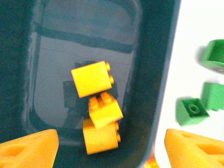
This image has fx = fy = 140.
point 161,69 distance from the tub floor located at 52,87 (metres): 0.14
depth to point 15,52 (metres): 0.14
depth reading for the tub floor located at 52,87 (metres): 0.18
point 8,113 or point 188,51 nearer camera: point 8,113
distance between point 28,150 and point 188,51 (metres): 0.22
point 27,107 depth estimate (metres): 0.18
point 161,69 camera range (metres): 0.14
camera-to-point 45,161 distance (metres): 0.08
